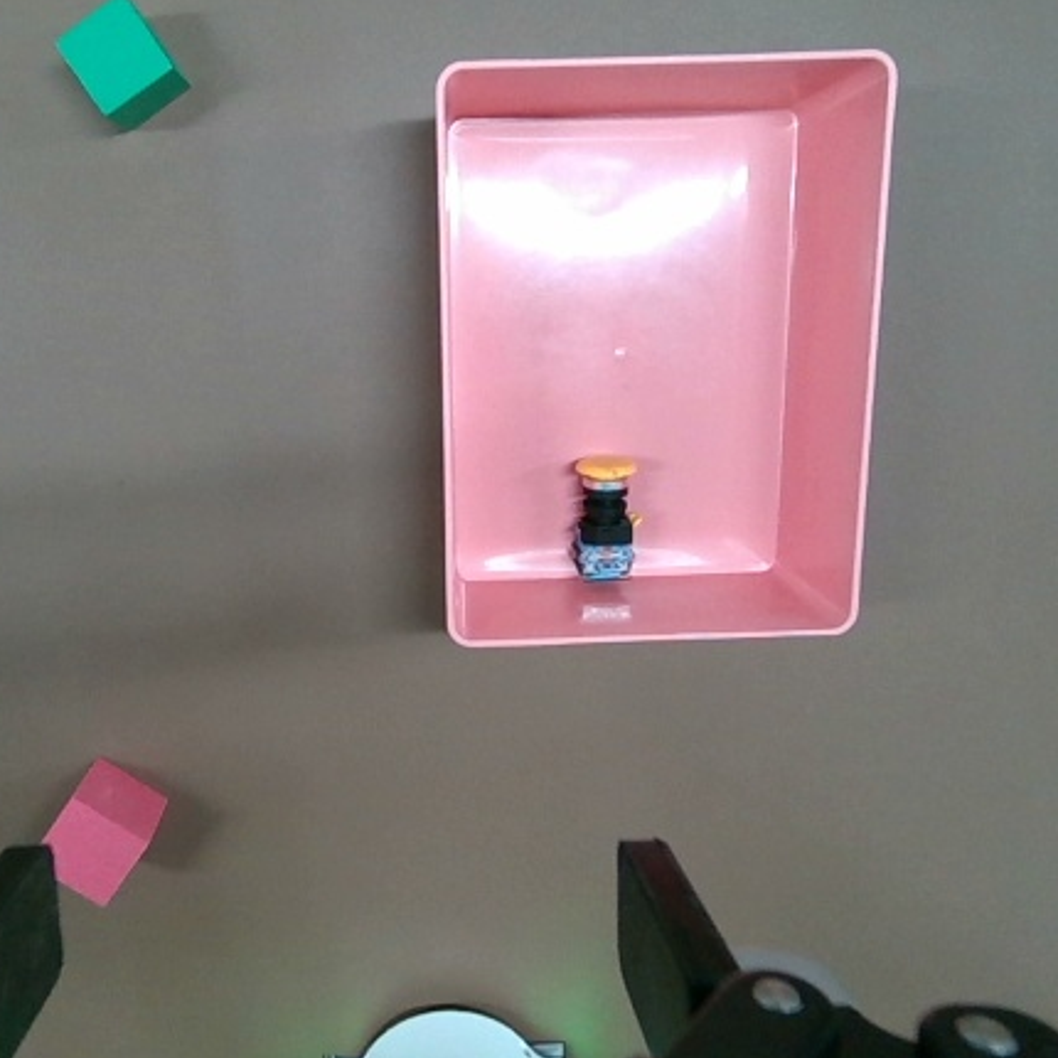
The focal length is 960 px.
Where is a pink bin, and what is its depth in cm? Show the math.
Location: (660, 225)
Opposite edges: (666, 61), (678, 639)
Span in the image = √((678 - 666)² + (639 - 61)²) = 578 px
Actual span ≈ 33.3 cm
Distance from the camera = focal length · actual span / span in the image = 960 · 33.3 / 578 = 55.3 cm
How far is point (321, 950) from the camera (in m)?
0.73
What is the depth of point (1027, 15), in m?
0.58
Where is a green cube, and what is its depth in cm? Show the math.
Location: (114, 52)
Opposite edges: (87, 89), (155, 40)
Span in the image = √((155 - 87)² + (89 - 40)²) = 84 px
Actual span ≈ 4.8 cm
Distance from the camera = focal length · actual span / span in the image = 960 · 4.8 / 84 = 54.9 cm
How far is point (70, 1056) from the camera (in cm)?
75.9
